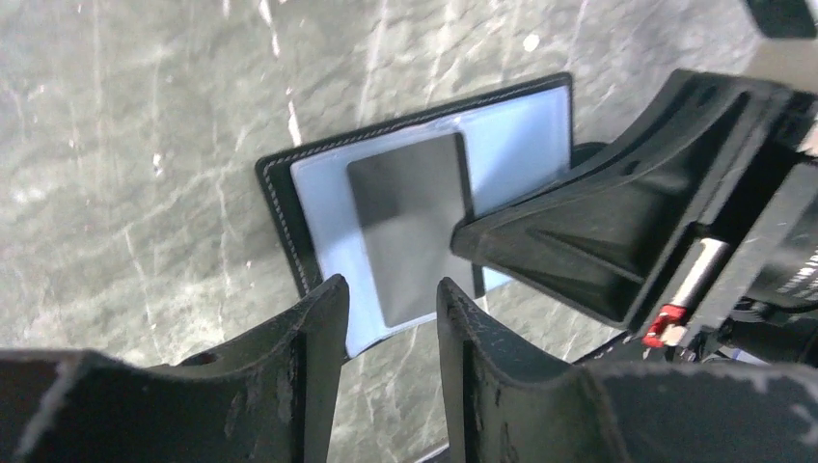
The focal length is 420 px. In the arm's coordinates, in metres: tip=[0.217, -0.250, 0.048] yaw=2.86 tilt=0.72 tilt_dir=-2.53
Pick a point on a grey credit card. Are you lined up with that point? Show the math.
Grey credit card: at (410, 180)
Where the gripper would land, going straight down: (354, 249)
Error right in the image: about 0.027 m
Error up in the image: about 0.028 m
Image right, in the arm's axes = (cos(yaw), sin(yaw)) = (cos(2.86), sin(2.86)) = (-0.961, 0.278)
Image up, in the arm's axes = (-sin(yaw), cos(yaw)) = (-0.278, -0.961)
Move = error right * image right + error up * image up = 0.027 * (-0.961, 0.278) + 0.028 * (-0.278, -0.961) = (-0.034, -0.019) m
New position = tip + move = (0.217, -0.250) + (-0.034, -0.019) = (0.183, -0.269) m
Length of the move = sqrt((-0.034)^2 + (-0.019)^2) = 0.039 m
Lined up (within 0.02 m)? 0.039 >= 0.02, so no
